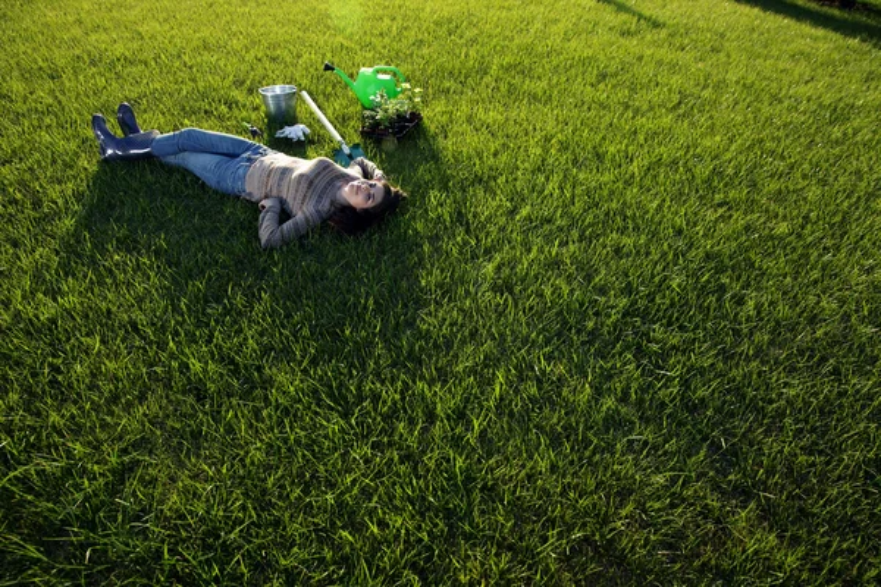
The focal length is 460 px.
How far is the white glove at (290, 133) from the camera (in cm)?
335.2
